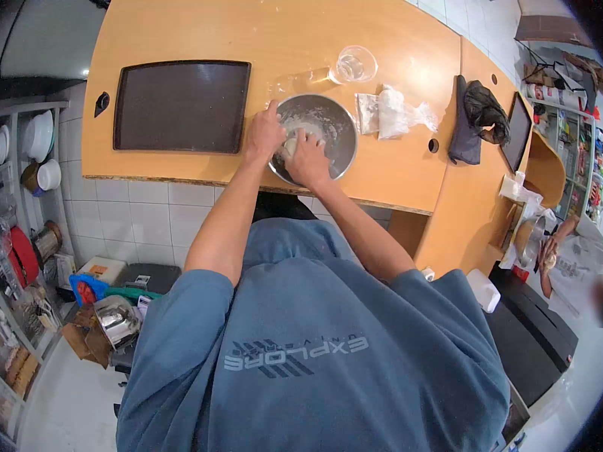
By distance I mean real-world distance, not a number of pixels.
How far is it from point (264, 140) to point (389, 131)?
1.142ft

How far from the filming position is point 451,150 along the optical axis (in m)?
0.64

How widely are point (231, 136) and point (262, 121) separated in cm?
13.0

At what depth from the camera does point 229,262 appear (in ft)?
0.97

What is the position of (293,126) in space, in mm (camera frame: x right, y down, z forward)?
(-18, -251, 546)

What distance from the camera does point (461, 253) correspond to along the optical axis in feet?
2.73

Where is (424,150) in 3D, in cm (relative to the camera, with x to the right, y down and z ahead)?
(39.1, -23.8, 63.4)

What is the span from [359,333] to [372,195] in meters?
0.54

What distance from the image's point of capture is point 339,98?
1.788ft

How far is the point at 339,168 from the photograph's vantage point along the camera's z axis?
1.858ft

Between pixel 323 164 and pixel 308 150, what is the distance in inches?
1.79

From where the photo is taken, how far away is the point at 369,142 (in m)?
0.64

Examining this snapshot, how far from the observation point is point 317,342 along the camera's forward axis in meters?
0.22

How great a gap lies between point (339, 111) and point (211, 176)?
1.178 ft

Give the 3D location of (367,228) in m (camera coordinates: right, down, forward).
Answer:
(0.117, 0.004, 0.396)

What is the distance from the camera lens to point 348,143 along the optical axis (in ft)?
1.77

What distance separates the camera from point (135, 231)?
1.31 m
